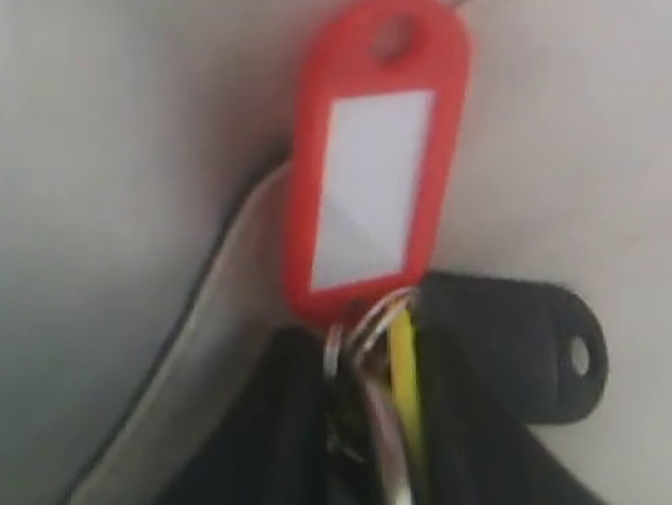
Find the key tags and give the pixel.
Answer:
(375, 151)

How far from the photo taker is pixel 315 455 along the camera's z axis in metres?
0.099

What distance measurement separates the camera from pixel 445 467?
0.287 ft

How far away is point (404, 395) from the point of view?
0.339 ft

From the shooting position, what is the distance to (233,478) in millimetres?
84

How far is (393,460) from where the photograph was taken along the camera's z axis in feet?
0.329

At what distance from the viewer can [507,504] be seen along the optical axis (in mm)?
78

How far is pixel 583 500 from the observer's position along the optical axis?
0.258 feet

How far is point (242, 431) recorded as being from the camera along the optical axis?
0.304ft
